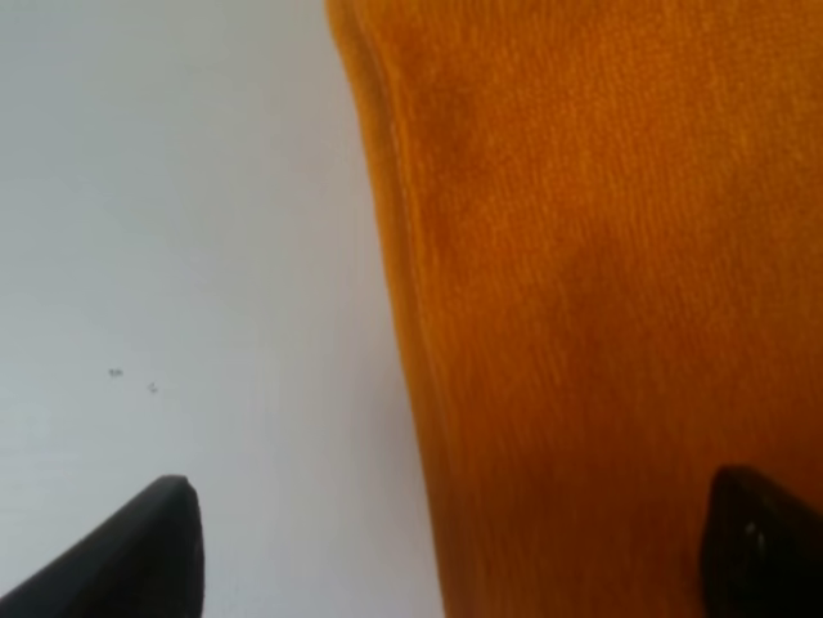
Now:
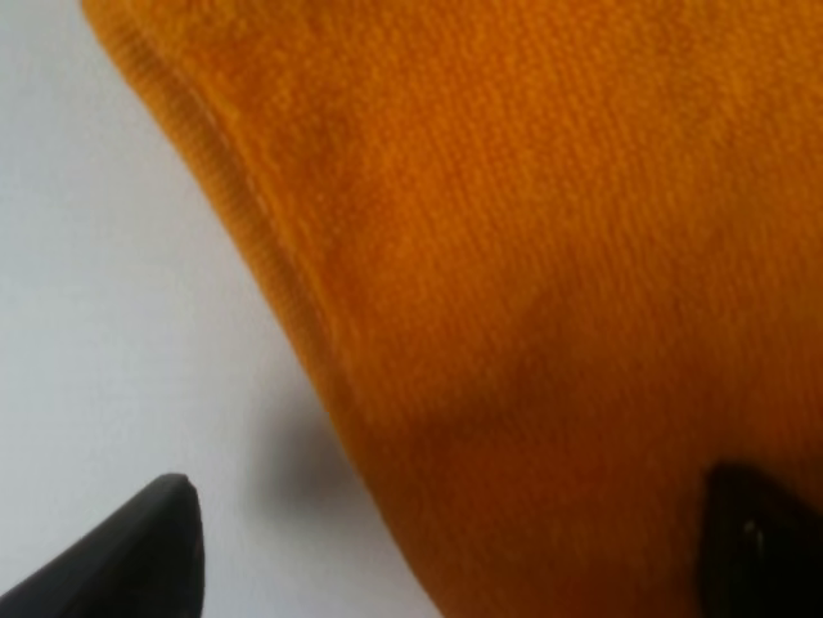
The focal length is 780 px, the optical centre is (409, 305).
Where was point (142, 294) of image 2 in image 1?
[275, 432]
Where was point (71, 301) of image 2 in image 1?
[219, 435]
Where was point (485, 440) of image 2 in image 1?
[547, 569]
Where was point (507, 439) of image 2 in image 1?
[564, 569]
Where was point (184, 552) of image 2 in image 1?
on the gripper
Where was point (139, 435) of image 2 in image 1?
[258, 547]
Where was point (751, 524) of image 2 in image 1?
on the gripper
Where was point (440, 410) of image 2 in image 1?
[514, 541]
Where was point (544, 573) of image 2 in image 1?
out of view
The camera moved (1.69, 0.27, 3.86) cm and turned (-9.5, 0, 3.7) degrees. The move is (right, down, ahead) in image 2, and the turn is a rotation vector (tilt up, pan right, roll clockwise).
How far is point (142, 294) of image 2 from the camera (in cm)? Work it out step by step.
Same point in image 1: (275, 432)
Lens distortion: small
Corrected for the turn = (275, 432) rotated by (9.5, 0, -3.7) degrees = (281, 310)
Disparity in x = 281 - 142 = 139 px
Pixels from centre = 281 - 409 = -128 px
Depth = (focal length × move right - pixels from centre × move ahead) / disparity = (780 × 1.69 - (-128) × 3.86) / 139 = (1318.2 - (-494.08)) / 139 = 1812.28 / 139 = 13.0 cm
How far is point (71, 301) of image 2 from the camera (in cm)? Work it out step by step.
Same point in image 1: (219, 435)
Lens distortion: small
Corrected for the turn = (219, 435) rotated by (9.5, 0, -3.7) degrees = (226, 316)
Disparity in x = 226 - 71 = 155 px
Pixels from centre = 226 - 409 = -183 px
Depth = (focal length × move right - pixels from centre × move ahead) / disparity = (780 × 1.69 - (-183) × 3.86) / 155 = (1318.2 - (-706.38)) / 155 = 2024.58 / 155 = 13.1 cm
